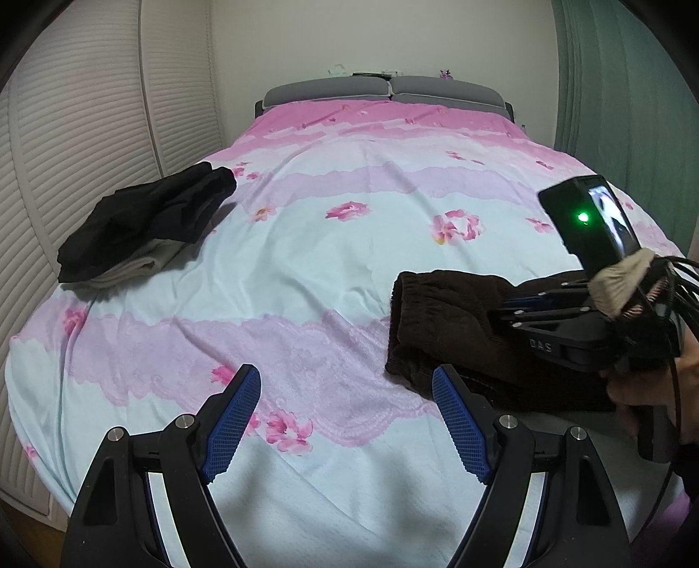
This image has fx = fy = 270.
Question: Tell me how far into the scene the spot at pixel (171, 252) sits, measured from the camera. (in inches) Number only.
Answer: 13.2

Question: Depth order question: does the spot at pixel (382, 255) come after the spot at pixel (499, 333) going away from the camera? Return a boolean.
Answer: True

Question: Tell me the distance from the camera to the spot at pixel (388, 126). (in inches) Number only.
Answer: 37.8

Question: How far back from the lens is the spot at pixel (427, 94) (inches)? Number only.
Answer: 55.2

